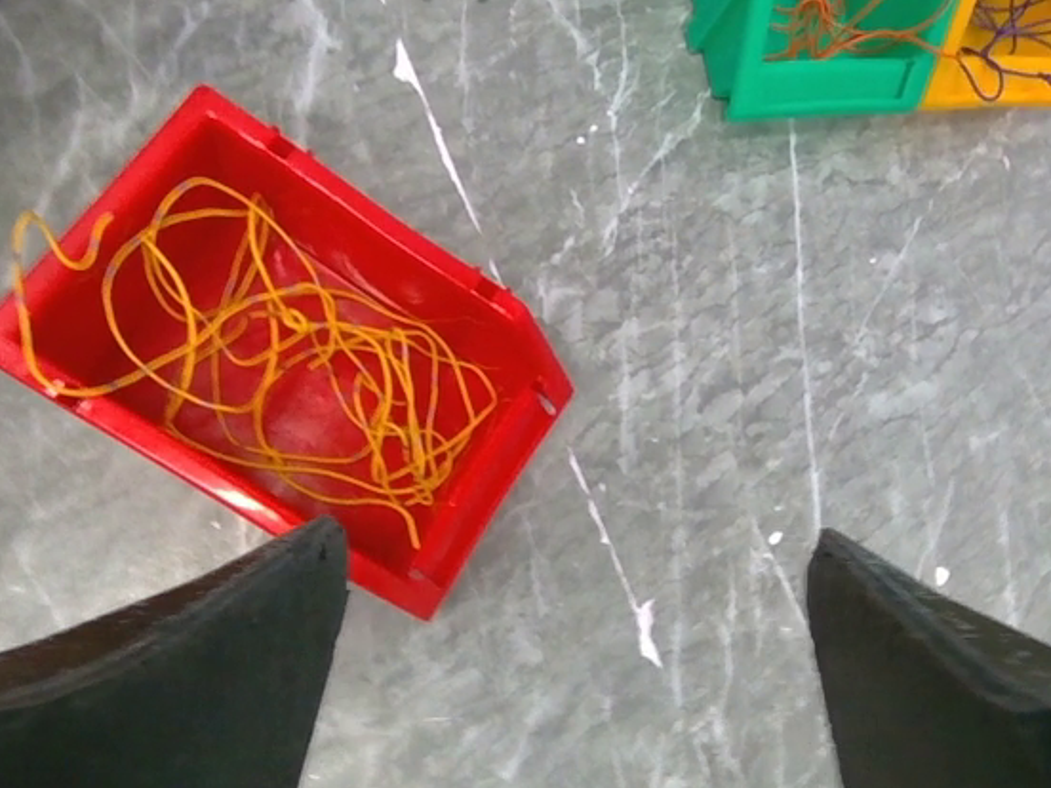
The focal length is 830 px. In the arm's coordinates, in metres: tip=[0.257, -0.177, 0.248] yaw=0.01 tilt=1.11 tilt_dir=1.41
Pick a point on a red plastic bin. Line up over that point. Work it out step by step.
Red plastic bin: pixel (492, 488)
Going straight down, the gripper lands at: (433, 574)
Error right in the picture ≈ 0.023 m
Error up in the picture ≈ 0.037 m
Picture right, in the arm's axes = (cos(yaw), sin(yaw)) = (cos(0.01), sin(0.01)) = (1.000, 0.010)
Picture up, in the arm's axes = (-sin(yaw), cos(yaw)) = (-0.010, 1.000)
Move = error right · picture right + error up · picture up = 0.023 · (1.000, 0.010) + 0.037 · (-0.010, 1.000) = (0.023, 0.037) m
Target = tip + move = (0.257, -0.177) + (0.023, 0.037) = (0.280, -0.140) m
Length of the move = √(0.023² + 0.037²) = 0.044 m
Lined up already (within 0.02 m)? 0.044 ≥ 0.02, so no
